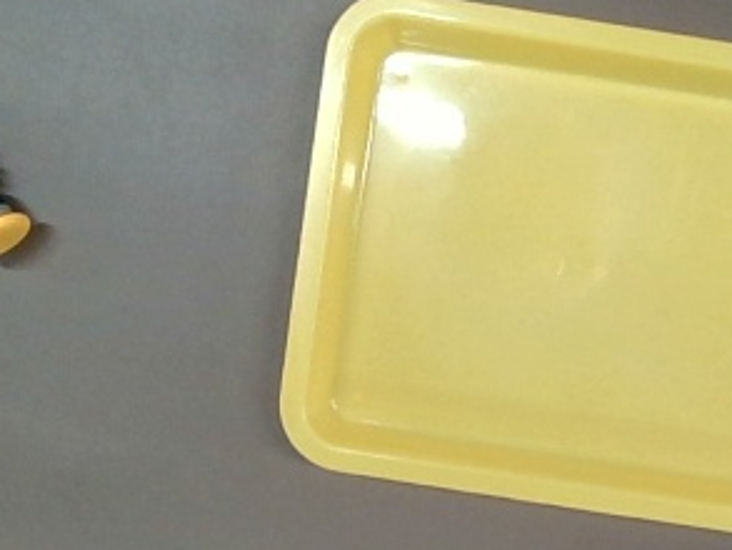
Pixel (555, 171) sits 552 millimetres from the camera.
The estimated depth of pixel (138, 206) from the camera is 598 millimetres.
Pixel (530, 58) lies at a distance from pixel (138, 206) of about 242 millimetres.
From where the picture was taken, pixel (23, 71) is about 610 millimetres away.
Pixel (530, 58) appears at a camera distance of 550 millimetres.
